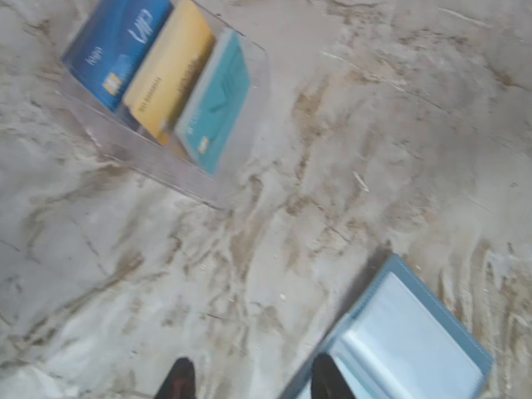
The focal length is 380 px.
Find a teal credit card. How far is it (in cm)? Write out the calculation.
Position in the image: (220, 91)
Opposite edges: (191, 158), (240, 42)
Apparent size = sqrt((240 - 191)**2 + (158 - 42)**2) = 126 px
Real size ~ 8.9 cm
Distance = focal length * real size / apparent size = 380 * 8.9 / 126 = 26.8 cm
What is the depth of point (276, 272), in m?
0.27
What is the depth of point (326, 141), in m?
0.31
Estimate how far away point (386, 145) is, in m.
0.33
